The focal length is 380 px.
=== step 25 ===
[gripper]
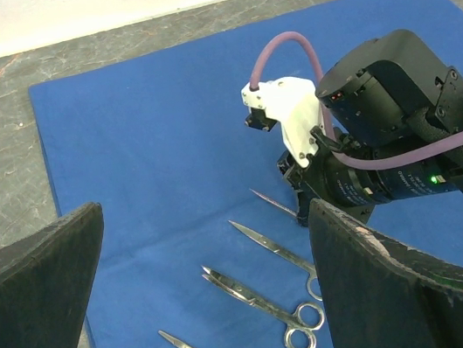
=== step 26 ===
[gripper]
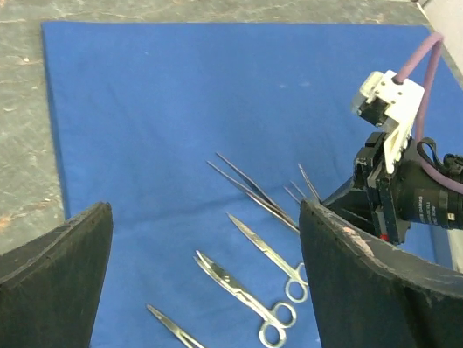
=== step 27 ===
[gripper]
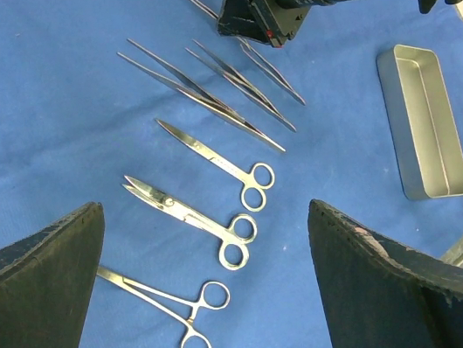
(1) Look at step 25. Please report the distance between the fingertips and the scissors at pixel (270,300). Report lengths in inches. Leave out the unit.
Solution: 11.2
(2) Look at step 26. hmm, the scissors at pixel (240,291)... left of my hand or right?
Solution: right
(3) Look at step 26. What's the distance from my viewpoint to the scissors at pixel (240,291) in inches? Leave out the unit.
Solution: 16.8
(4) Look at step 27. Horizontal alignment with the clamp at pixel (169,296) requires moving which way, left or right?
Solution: left
